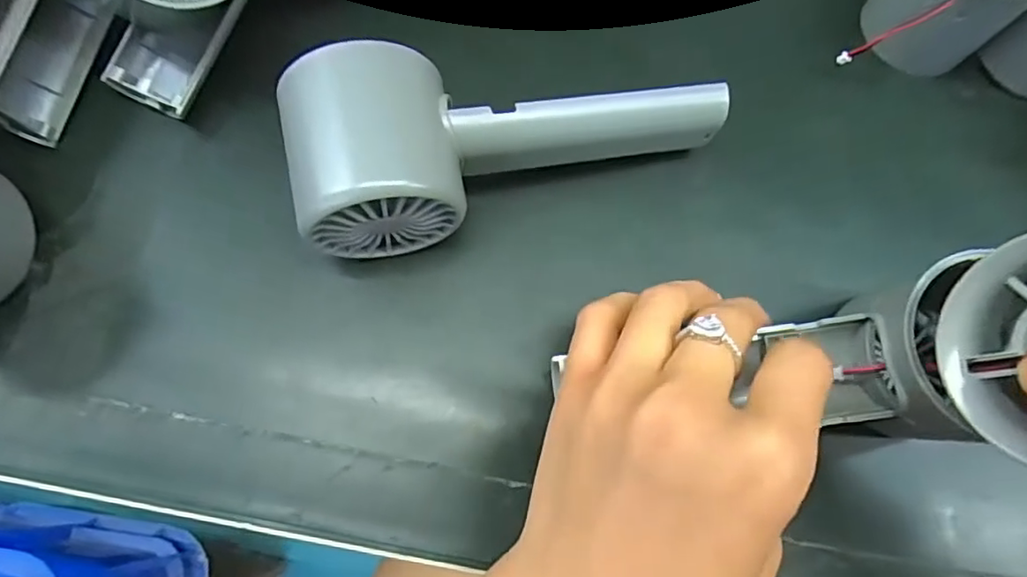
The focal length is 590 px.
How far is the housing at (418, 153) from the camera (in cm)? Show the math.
Edge pixels: (287, 159), (730, 97)
True span ≈ 15.8 cm
Span in pixels = √((730 − 287)² + (159 − 97)²) = 447 px
Distance from the camera = focal length × true span ÷ span in pixels = 590 × 15.8 ÷ 447 = 20.9 cm
